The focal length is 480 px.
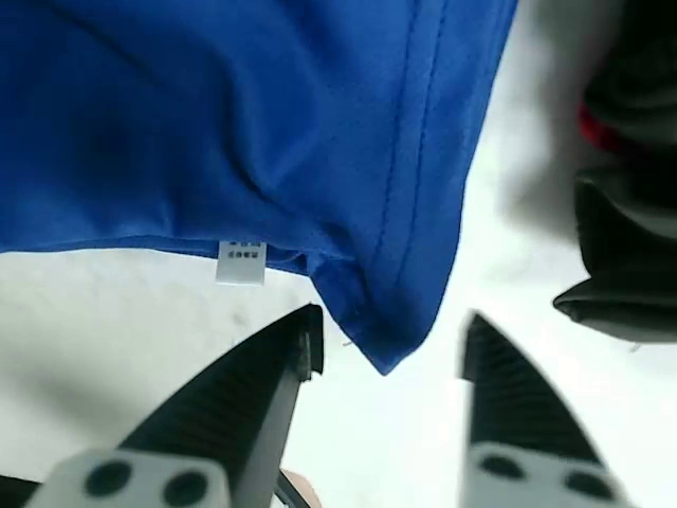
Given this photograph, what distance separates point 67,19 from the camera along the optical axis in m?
0.115

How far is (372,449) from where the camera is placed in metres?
0.196

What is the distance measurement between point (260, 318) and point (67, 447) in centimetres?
13.5

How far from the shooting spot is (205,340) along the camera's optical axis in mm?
172

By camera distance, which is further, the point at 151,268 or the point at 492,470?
the point at 151,268

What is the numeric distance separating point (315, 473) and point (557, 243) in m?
0.145

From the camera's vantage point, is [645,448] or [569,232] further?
[645,448]

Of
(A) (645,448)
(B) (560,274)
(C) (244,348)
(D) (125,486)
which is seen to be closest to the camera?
(D) (125,486)

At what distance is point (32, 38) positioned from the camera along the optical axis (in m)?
0.119

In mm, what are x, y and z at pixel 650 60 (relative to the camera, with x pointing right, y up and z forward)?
(51, 33, 81)

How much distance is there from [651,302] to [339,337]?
0.094 meters

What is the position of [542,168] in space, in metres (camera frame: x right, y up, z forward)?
(0.050, 0.022, 0.123)

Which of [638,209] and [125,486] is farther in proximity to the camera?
[638,209]

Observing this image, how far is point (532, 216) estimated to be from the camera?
13.0 centimetres

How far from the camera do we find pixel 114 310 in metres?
0.169

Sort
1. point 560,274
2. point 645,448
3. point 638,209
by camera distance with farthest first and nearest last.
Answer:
point 645,448, point 560,274, point 638,209

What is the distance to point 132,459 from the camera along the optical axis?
75 millimetres

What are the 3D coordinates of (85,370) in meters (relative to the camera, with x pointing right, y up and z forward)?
(-0.104, -0.046, 0.189)

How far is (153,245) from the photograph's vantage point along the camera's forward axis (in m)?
0.145

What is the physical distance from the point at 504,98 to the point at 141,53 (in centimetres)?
8.8

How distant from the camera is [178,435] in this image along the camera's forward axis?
8.6 cm

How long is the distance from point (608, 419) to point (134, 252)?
17.3cm

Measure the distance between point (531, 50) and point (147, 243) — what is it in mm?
117
